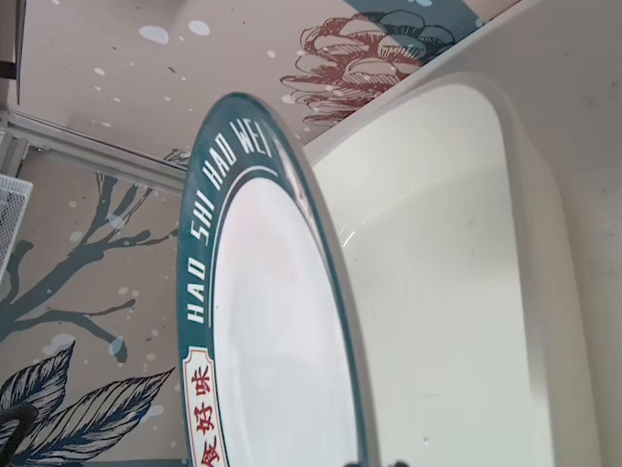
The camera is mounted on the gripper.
Which of pixel (x=57, y=73) and pixel (x=146, y=320) is at the greater distance from the camera?
pixel (x=146, y=320)

Give an estimate of the distance between pixel (x=146, y=320) and pixel (x=57, y=73). Roughly is fine.
0.40m

Determine whether pixel (x=210, y=395) or pixel (x=275, y=29) is closer to the camera.
pixel (x=210, y=395)

